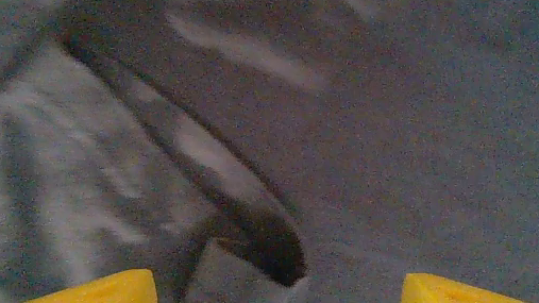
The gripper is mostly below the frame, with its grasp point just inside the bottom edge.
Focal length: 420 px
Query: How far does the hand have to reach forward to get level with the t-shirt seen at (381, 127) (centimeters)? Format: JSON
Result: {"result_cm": 10.0}
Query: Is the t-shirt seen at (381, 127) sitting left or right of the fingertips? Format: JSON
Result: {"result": "right"}
